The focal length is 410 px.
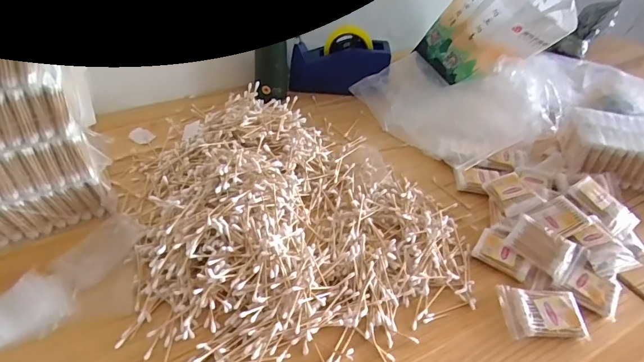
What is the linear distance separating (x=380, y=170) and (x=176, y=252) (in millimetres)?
338

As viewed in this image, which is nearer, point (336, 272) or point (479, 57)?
point (336, 272)

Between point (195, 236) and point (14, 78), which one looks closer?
point (14, 78)

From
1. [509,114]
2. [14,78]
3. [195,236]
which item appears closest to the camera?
[14,78]

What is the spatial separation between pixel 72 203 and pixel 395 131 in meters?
0.53

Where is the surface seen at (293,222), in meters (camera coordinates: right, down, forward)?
(-0.039, 0.057, 0.554)

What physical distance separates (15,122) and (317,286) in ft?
1.25

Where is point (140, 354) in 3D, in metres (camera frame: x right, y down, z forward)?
(-0.197, 0.189, 0.442)

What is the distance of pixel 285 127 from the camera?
65.5cm

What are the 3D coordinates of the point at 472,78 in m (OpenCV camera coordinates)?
(0.312, -0.213, 0.843)

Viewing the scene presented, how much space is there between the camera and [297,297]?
0.47 metres

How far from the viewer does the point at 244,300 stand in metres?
0.48

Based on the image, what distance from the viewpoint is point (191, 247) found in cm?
47.9

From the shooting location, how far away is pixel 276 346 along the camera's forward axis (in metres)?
0.45

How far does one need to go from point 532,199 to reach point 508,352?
0.24 meters

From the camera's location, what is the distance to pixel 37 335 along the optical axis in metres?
0.44

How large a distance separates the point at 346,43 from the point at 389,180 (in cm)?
32.0

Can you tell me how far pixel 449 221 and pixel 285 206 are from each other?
0.805 ft

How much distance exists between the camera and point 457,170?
2.215ft

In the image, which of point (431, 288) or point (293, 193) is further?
point (293, 193)

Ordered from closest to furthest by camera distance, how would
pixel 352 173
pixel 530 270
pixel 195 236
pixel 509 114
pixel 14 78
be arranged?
pixel 14 78 < pixel 195 236 < pixel 530 270 < pixel 352 173 < pixel 509 114

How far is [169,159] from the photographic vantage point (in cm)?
63.0

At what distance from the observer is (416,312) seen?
0.50 meters
